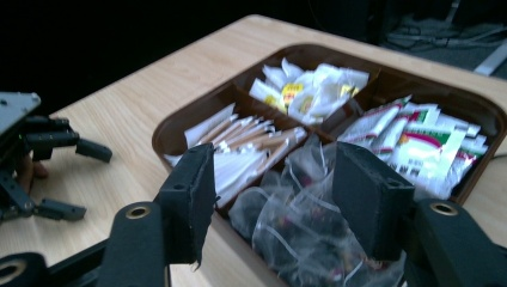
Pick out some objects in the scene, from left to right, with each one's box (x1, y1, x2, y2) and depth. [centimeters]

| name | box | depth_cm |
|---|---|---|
| brown compartment tray | [152, 44, 507, 286] | 30.5 |
| white and yellow packet | [249, 79, 287, 114] | 31.9 |
| white and yellow packet | [262, 57, 304, 91] | 34.1 |
| white and yellow packet | [281, 83, 304, 108] | 31.5 |
| white and yellow packet | [313, 63, 369, 90] | 33.0 |

